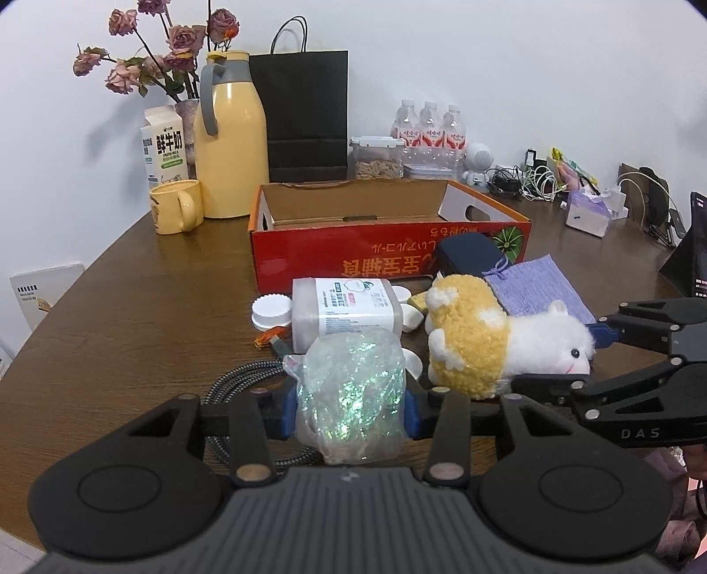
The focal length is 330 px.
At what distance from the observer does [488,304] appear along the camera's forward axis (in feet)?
0.70

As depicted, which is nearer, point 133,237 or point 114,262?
point 114,262

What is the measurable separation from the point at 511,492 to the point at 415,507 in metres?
0.02

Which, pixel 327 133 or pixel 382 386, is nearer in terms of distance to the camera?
pixel 382 386

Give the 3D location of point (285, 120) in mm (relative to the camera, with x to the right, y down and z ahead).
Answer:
(-140, -369, 617)

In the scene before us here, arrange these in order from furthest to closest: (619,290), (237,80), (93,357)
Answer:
(237,80) > (619,290) > (93,357)

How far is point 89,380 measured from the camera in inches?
8.42

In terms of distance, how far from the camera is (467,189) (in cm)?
48.9

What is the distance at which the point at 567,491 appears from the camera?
0.04m

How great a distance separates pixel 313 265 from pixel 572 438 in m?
0.28

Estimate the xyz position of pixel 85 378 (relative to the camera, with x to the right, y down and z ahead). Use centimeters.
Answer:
(-23.6, 7.3, 21.5)

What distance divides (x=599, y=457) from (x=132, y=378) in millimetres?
295

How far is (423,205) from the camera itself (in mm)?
557

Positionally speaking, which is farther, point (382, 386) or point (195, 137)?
point (195, 137)

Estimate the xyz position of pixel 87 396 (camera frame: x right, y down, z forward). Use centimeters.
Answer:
(-21.8, 8.4, 19.8)

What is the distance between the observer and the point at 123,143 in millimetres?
640

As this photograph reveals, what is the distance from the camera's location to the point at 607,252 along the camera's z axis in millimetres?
488

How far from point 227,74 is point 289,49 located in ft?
0.89

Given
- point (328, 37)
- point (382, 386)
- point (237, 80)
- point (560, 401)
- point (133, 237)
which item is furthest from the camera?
point (328, 37)

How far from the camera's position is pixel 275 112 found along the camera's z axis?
606 mm

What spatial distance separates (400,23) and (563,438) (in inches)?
35.25

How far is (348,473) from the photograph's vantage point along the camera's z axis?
0.197 ft

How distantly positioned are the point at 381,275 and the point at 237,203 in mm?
340
